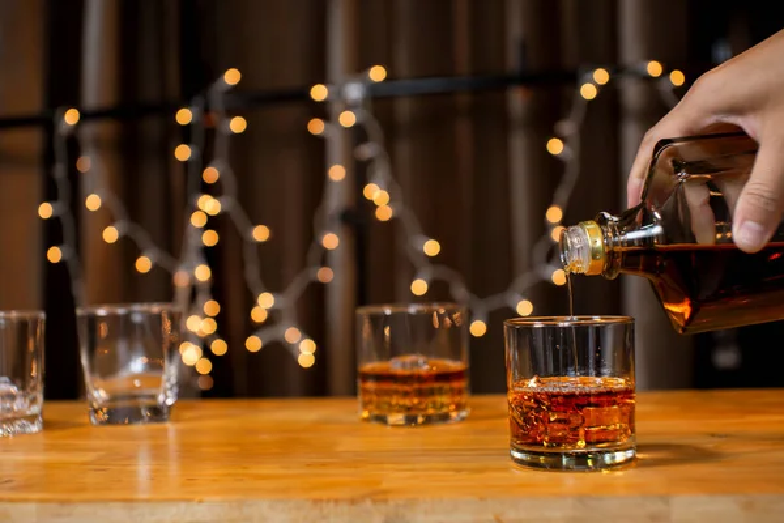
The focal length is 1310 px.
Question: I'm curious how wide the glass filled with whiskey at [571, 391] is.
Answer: ~7.8cm

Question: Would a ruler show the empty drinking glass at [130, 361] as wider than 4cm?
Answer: Yes

